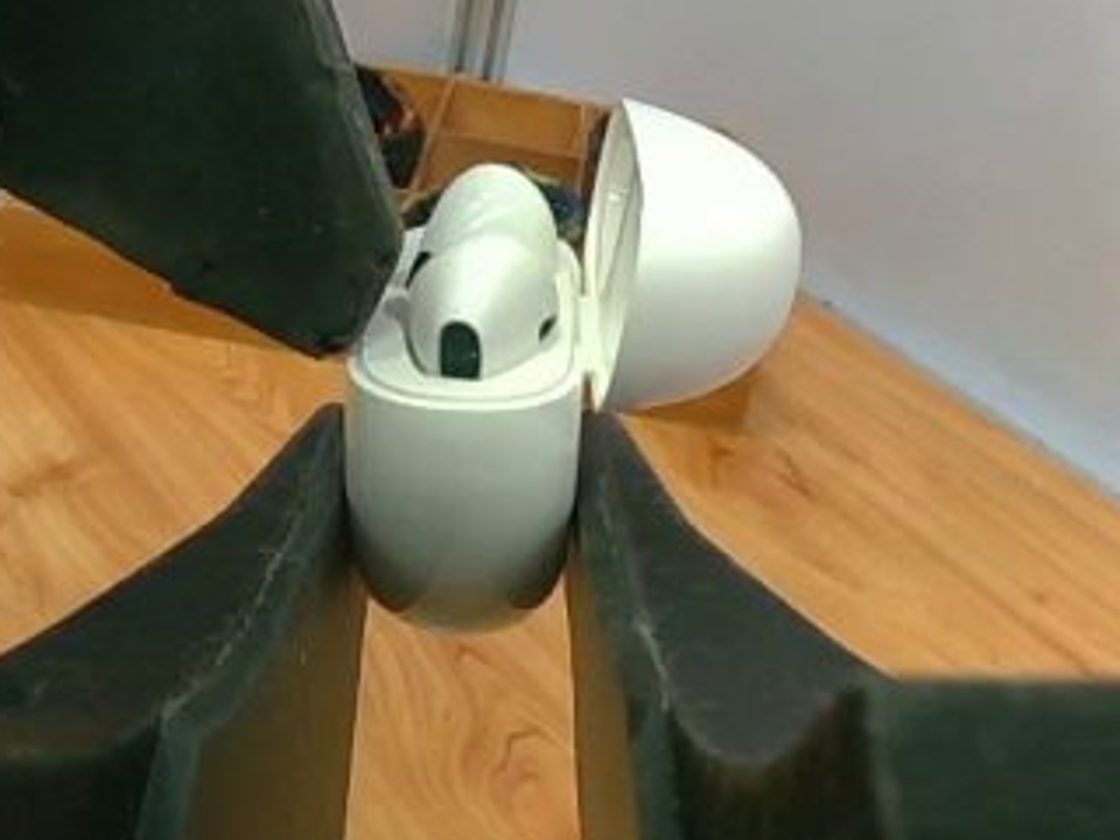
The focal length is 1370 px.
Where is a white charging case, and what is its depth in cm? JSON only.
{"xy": [684, 274], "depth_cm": 10.9}
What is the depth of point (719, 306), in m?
0.111
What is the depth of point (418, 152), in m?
0.698
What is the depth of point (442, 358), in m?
0.111
